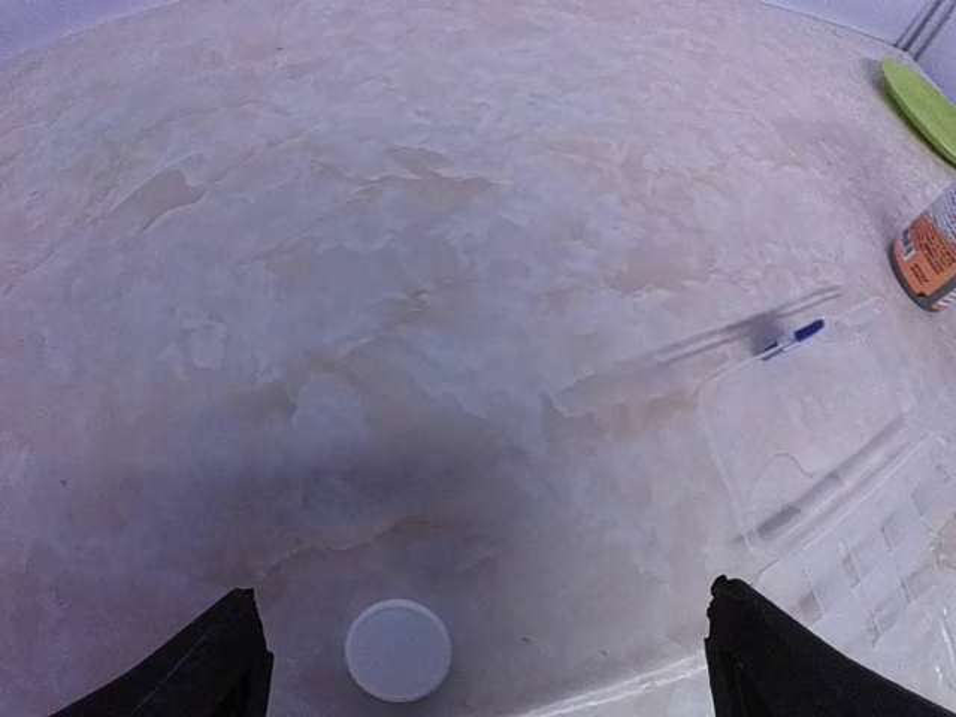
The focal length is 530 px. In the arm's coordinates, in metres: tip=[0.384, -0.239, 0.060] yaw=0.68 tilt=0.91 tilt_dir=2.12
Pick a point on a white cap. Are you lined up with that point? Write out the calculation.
White cap: pixel (396, 649)
Spot straight below the gripper: (457, 612)
Offset right in the image ≈ -0.018 m
Offset up in the image ≈ -0.011 m
Image right, in the arm's axes = (cos(yaw), sin(yaw)) = (cos(0.68), sin(0.68)) = (0.778, 0.629)
Image up, in the arm's axes = (-sin(yaw), cos(yaw)) = (-0.629, 0.778)
Move = offset right × image right + offset up × image up = -0.018 × (0.778, 0.629) + (-0.011) × (-0.629, 0.778) = (-0.007, -0.020) m
Target = tip + move = (0.384, -0.239) + (-0.007, -0.020) = (0.377, -0.259) m
Distance to move = √((-0.007)² + (-0.020)²) = 0.021 m
Lined up (within 0.02 m)? 0.021 ≥ 0.02, so no
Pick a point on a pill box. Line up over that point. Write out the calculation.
Pill box: pixel (837, 448)
Spot straight below the gripper: (457, 612)
Offset right in the image ≈ 0.155 m
Offset up in the image ≈ 0.047 m
Image right, in the arm's axes = (cos(yaw), sin(yaw)) = (cos(0.68), sin(0.68)) = (0.778, 0.629)
Image up, in the arm's axes = (-sin(yaw), cos(yaw)) = (-0.629, 0.778)
Move = offset right × image right + offset up × image up = 0.155 × (0.778, 0.629) + 0.047 × (-0.629, 0.778) = (0.091, 0.134) m
Target = tip + move = (0.384, -0.239) + (0.091, 0.134) = (0.475, -0.105) m
Distance to move = √(0.091² + 0.134²) = 0.162 m
Already lined up (within 0.02 m)? 0.162 ≥ 0.02, so no
